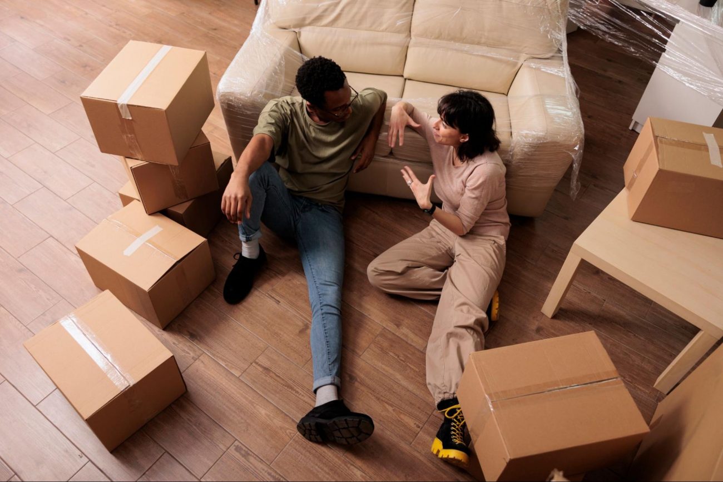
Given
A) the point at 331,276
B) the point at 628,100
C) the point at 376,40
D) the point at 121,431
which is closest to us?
the point at 121,431

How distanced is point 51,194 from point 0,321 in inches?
23.7

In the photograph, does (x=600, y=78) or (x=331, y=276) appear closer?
(x=331, y=276)

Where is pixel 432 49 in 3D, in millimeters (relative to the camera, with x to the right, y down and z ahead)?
(290, -783, 2172)

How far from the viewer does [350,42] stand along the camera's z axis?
218 centimetres

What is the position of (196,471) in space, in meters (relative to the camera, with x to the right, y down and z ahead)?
(-0.47, 0.66, 1.51)

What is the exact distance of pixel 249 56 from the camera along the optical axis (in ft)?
6.72

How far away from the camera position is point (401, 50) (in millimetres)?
2195

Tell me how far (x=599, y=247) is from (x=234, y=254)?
127cm

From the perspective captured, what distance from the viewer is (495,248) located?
6.01 ft

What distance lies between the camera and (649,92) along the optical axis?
8.30 ft

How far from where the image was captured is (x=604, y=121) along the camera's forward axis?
2.74m

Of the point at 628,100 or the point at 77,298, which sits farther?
the point at 628,100

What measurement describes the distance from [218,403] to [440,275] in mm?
849

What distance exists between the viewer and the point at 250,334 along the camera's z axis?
1810 millimetres

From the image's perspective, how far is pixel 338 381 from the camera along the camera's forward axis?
1646 millimetres

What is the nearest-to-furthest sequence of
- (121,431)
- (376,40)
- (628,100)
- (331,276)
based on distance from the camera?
(121,431)
(331,276)
(376,40)
(628,100)

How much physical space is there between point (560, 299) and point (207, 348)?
1219mm

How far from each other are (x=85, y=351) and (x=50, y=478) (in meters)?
0.36

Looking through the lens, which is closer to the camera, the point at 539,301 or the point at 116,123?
the point at 116,123

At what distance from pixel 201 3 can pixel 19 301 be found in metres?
2.24

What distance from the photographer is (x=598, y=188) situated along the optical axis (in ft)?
7.88

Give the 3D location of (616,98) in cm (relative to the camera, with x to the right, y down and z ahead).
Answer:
(138, -78, 288)
